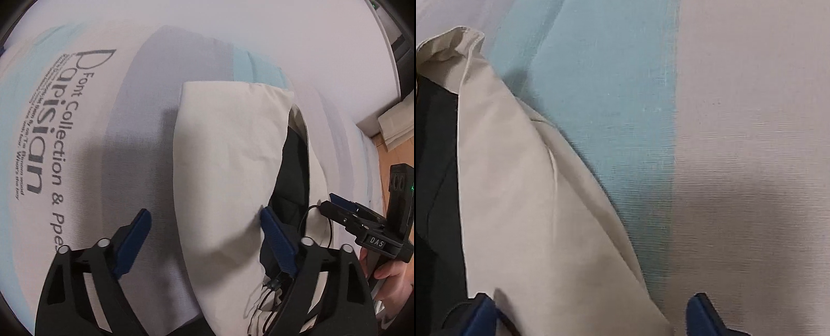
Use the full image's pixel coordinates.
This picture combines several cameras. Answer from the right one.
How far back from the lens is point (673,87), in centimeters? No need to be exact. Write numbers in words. nineteen centimetres
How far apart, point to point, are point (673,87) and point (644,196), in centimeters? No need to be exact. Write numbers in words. seven centimetres
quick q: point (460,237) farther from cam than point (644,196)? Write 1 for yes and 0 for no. 0
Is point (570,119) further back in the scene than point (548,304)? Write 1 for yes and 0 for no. 1
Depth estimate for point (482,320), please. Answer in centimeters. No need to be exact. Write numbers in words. nine centimetres
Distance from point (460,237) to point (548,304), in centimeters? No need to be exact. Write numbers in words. six centimetres
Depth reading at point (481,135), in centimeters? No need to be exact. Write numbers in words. fourteen centimetres
